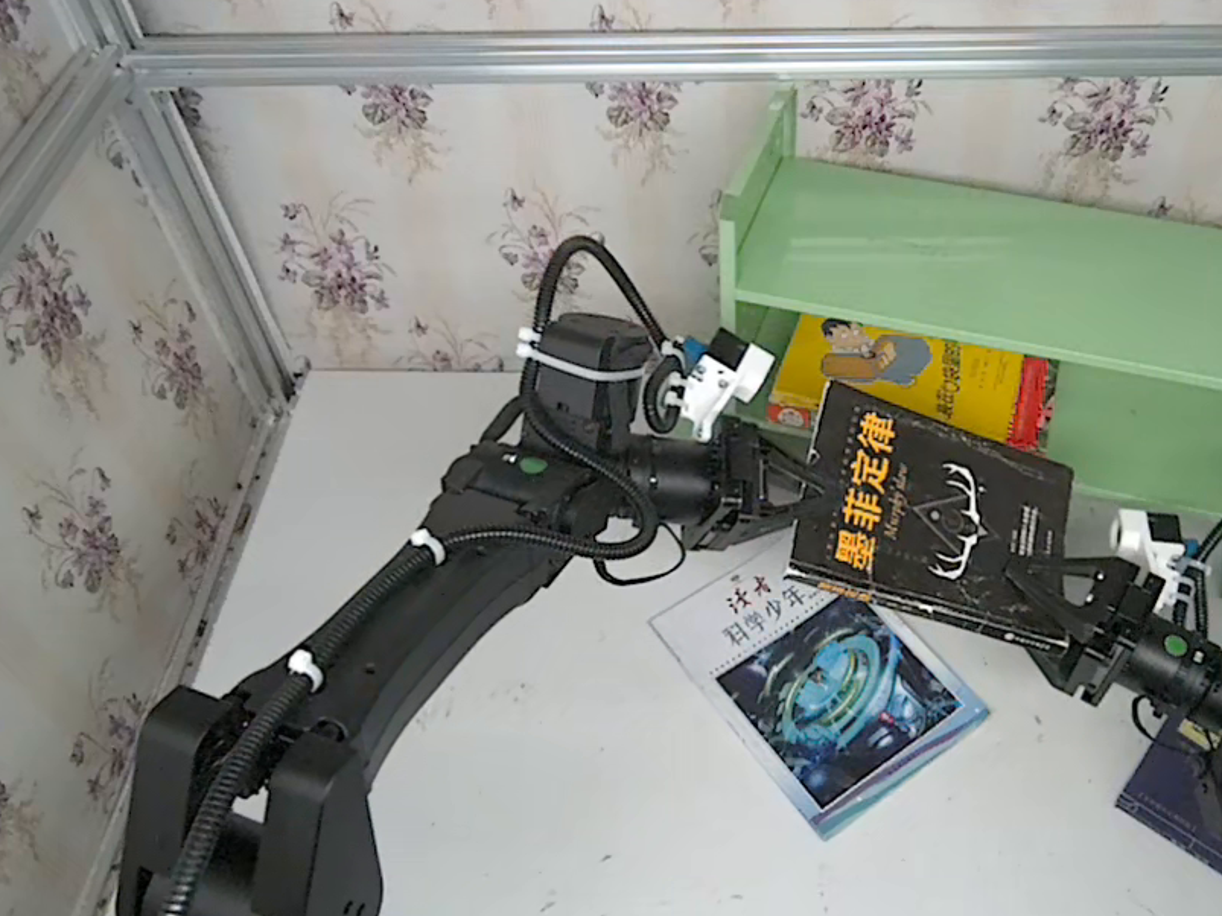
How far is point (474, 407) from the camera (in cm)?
124.9
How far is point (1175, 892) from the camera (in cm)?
87.6
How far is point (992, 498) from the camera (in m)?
0.820
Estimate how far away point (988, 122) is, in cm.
109.0
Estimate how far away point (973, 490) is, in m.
0.814
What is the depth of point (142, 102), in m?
0.968
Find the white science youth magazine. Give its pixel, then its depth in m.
(846, 706), 0.969 m
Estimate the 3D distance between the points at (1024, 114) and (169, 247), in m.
0.839
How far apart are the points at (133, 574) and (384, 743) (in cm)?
64.3
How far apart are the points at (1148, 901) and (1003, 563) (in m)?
0.307
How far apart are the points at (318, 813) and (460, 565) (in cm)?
15.3
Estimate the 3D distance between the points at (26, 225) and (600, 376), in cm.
48.4
